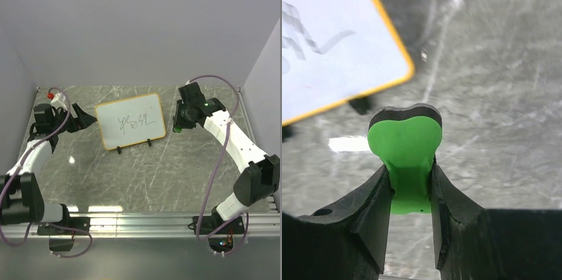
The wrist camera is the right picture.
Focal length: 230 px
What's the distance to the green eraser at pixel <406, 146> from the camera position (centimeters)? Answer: Approximately 11.6 cm.
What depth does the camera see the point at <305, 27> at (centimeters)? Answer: It's roughly 22.4 cm from the lens.
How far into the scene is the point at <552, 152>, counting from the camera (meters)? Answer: About 0.303 m from the camera.
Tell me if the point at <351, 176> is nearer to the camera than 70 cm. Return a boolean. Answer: True
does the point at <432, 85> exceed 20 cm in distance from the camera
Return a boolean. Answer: True
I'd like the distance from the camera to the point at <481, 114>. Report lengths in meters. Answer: Somewhere near 0.306 m.
